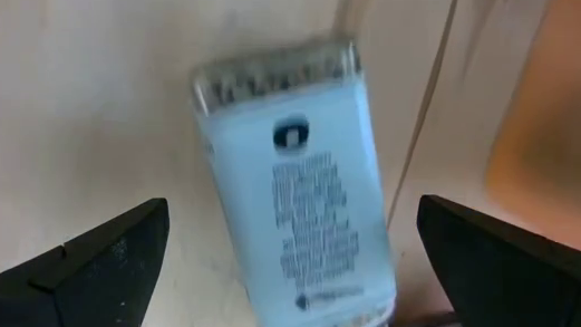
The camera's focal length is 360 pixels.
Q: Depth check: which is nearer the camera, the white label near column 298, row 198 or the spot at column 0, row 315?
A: the spot at column 0, row 315
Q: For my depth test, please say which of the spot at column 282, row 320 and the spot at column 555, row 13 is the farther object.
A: the spot at column 555, row 13
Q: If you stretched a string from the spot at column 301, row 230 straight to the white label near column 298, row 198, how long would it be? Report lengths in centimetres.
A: 0.9 centimetres
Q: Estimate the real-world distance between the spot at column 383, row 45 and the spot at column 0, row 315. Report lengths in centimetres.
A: 13.1 centimetres
